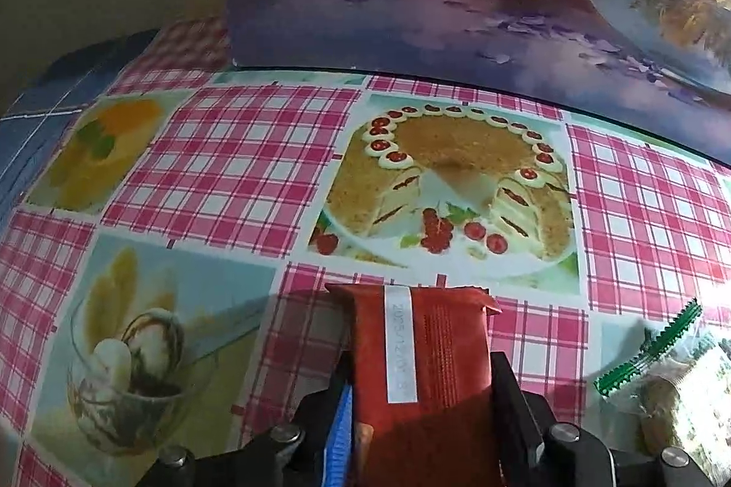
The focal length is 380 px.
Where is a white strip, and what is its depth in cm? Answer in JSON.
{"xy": [399, 324], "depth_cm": 11.2}
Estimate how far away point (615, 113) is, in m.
0.212
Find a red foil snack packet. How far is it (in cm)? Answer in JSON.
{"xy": [423, 424], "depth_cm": 9.9}
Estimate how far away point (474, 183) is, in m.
0.178
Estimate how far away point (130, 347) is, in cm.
12.5
